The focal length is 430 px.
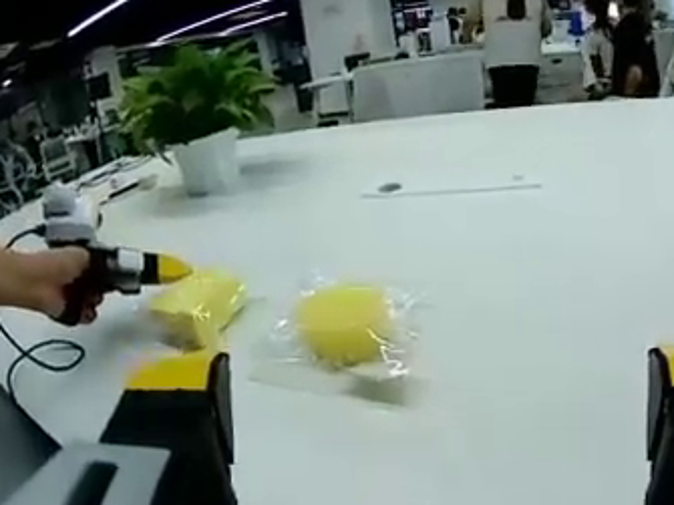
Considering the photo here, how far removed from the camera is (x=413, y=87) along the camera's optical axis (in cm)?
125.7

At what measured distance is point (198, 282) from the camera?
446mm

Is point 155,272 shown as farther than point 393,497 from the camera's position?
Yes

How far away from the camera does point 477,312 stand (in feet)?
1.185

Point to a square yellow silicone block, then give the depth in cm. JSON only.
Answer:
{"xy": [200, 304], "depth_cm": 41.0}

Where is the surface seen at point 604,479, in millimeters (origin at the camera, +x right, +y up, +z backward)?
(140, -143, -185)

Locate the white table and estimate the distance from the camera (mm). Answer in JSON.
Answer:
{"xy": [596, 278], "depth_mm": 342}

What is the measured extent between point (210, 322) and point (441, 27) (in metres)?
5.178

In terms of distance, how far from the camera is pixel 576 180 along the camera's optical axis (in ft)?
1.751

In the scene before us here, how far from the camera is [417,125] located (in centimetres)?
106.1

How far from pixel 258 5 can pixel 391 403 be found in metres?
5.842

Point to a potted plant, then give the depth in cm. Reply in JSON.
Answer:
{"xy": [202, 113], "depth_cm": 83.1}

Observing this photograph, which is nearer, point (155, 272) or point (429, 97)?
point (155, 272)

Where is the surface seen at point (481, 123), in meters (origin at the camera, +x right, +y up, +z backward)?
(0.343, 0.306, -0.936)

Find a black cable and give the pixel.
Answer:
(37, 355)

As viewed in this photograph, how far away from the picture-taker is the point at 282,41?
516.4 cm

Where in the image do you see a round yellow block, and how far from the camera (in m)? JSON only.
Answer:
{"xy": [345, 322], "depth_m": 0.340}

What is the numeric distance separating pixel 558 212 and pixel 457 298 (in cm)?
20.1

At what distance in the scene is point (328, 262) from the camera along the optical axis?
1.695 feet

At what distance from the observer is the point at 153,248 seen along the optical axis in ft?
2.271

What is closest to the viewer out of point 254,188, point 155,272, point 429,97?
point 155,272

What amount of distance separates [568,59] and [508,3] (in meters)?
0.708
